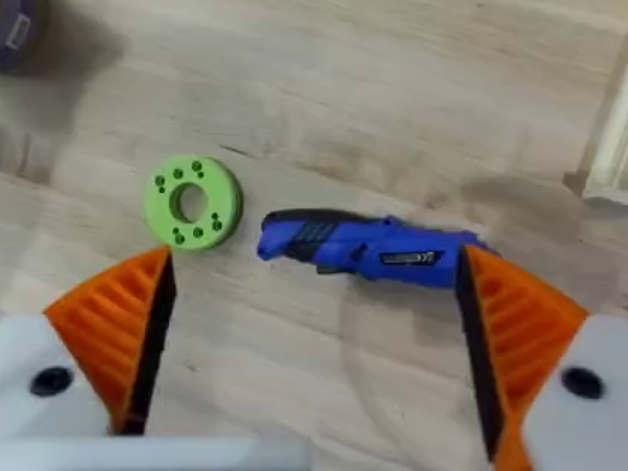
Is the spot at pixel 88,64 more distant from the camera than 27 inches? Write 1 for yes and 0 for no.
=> 0
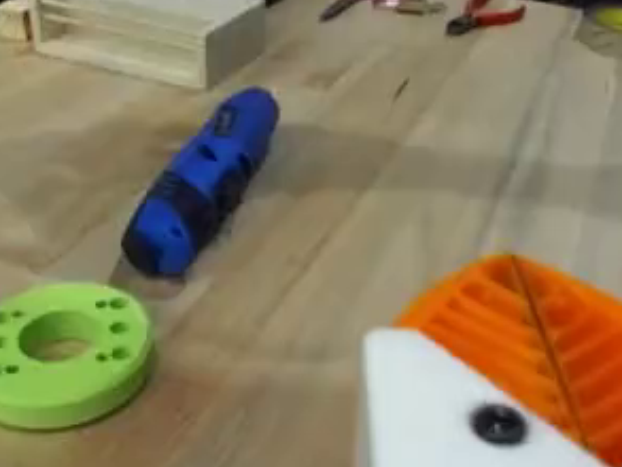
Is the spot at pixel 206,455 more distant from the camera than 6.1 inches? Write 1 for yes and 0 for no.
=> 1
